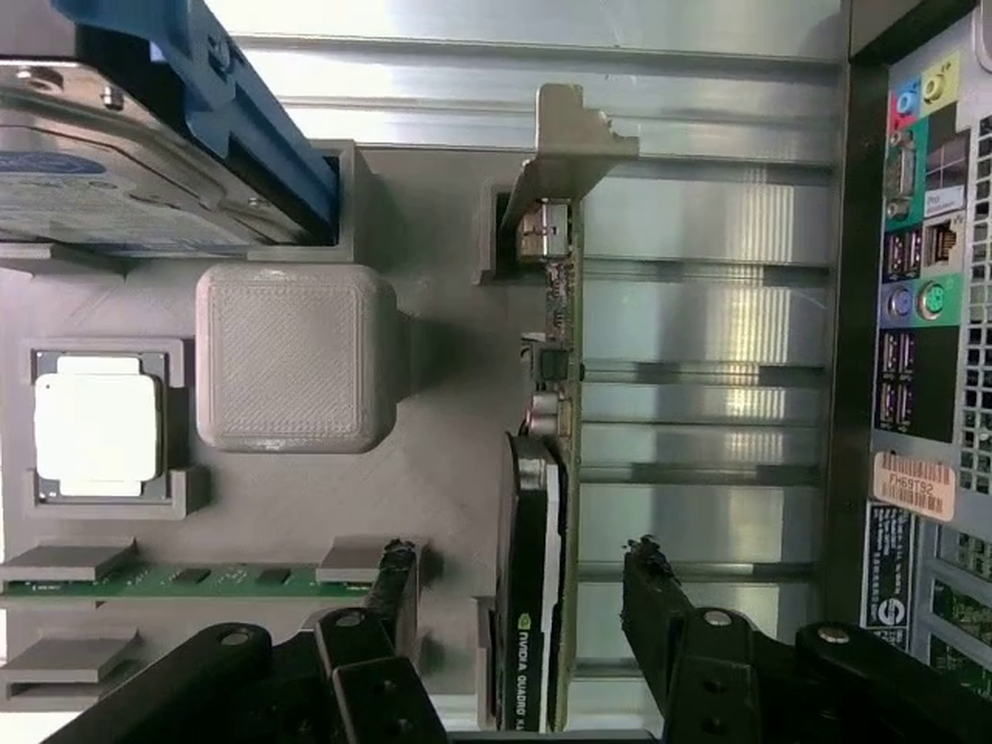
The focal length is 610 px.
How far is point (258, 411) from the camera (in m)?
0.090
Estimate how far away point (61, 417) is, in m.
0.211
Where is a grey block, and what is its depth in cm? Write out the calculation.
Pixel: (296, 357)
Edge pixels: (196, 358), (396, 358)
Apparent span = 396 - 196 = 200 px
True span ≈ 3.0 cm
Distance = focal length * true span / apparent span = 610 * 3.0 / 200 = 9.2 cm
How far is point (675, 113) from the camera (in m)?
0.234
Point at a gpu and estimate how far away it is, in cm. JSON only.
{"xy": [551, 389], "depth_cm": 16.6}
